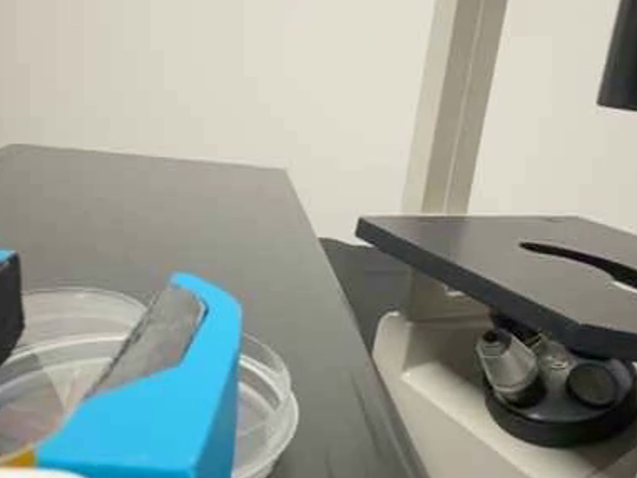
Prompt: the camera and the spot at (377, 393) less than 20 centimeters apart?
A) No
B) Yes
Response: A) No

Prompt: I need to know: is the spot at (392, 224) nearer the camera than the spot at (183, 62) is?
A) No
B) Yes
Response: B) Yes

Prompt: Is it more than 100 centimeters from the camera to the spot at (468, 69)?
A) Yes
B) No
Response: B) No

